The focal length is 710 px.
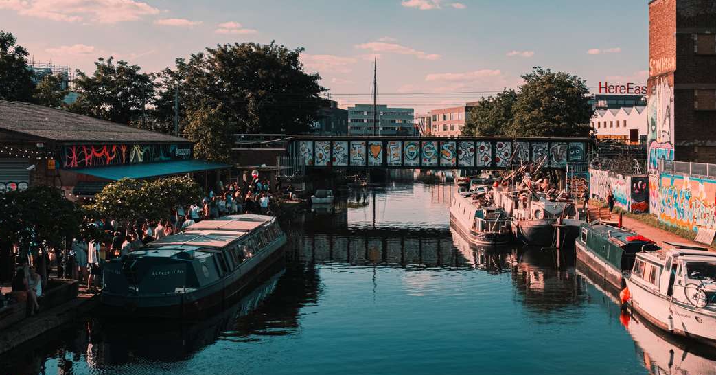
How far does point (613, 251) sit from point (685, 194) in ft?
42.0

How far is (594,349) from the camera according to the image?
24657 millimetres

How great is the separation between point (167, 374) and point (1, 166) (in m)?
23.7

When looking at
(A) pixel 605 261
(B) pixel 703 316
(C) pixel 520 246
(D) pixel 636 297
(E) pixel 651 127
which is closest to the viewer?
(B) pixel 703 316

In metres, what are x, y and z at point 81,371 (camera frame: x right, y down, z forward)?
(-8.58, 5.70, 21.64)

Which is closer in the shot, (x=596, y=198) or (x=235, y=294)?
(x=235, y=294)

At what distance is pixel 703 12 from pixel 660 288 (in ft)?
122

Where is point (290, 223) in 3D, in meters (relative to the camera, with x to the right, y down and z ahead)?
(-6.12, 3.27, 63.91)

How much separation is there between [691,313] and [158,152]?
4417 cm

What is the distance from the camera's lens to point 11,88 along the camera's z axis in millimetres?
74219

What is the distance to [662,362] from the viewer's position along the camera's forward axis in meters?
23.2

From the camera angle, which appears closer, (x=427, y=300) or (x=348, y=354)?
(x=348, y=354)

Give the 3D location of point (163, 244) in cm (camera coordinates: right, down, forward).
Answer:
(-840, 245, 3025)

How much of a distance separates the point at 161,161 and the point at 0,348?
3724 cm

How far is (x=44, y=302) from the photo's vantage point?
25783mm

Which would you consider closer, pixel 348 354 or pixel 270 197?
pixel 348 354

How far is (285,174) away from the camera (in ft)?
257

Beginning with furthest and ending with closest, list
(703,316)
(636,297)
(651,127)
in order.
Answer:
1. (651,127)
2. (636,297)
3. (703,316)

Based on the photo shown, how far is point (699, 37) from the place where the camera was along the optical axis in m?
55.4

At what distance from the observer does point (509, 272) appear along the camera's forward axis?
40.1 m

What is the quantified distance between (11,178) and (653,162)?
161 ft

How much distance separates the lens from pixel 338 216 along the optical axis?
236 ft

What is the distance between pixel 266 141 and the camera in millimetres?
78221
